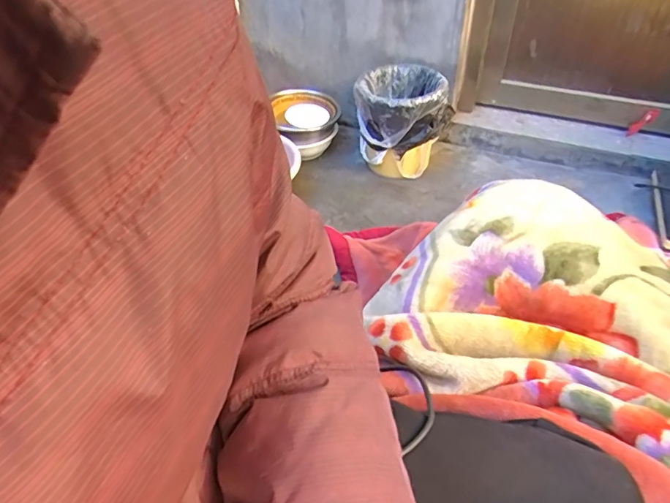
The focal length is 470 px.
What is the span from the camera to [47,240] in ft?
0.351

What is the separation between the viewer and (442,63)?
1191mm

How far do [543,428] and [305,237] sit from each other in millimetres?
275

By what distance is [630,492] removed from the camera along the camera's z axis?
0.355 m

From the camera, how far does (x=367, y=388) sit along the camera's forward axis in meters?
0.263

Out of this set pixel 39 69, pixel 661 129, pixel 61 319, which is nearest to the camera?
pixel 39 69

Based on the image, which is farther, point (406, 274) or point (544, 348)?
point (406, 274)

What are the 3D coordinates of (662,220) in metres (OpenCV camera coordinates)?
(0.761, -0.072, 1.104)

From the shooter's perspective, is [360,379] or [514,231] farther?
[514,231]

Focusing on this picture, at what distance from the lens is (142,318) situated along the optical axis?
124mm

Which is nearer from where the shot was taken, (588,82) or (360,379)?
(360,379)

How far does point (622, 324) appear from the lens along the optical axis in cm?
61.6

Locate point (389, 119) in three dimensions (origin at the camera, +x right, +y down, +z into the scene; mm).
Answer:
(130, -316, 1135)

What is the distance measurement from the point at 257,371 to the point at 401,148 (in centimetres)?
102.8

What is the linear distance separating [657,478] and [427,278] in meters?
0.350

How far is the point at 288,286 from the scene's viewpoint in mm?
290

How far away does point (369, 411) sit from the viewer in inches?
9.93

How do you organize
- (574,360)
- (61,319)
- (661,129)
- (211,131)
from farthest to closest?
(661,129) → (574,360) → (211,131) → (61,319)

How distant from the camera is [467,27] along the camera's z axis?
1156 mm

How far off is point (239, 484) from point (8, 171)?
0.206 metres

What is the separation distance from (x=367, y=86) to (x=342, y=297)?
38.99 inches

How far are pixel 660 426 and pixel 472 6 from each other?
38.99 inches

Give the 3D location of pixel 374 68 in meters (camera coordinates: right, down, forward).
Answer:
(0.106, -0.487, 1.261)
